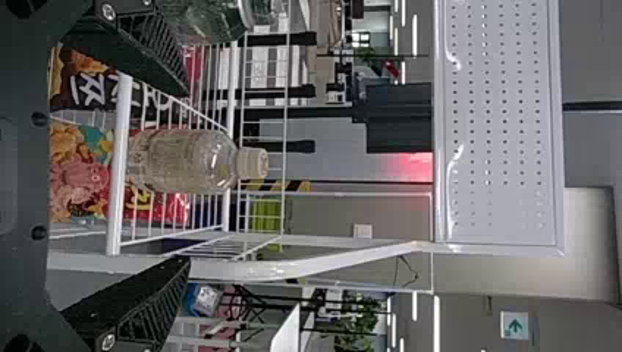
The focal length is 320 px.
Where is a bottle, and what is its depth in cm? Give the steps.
Location: (182, 160)
Edges: (198, 131), (198, 192)
Apparent size = 192 - 131 = 61 px
True size ≈ 5.8 cm
Distance from the camera = focal length · true size / apparent size = 320 · 5.8 / 61 = 30.4 cm
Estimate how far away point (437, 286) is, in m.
2.035
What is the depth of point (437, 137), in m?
0.503
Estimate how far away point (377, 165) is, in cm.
219.2
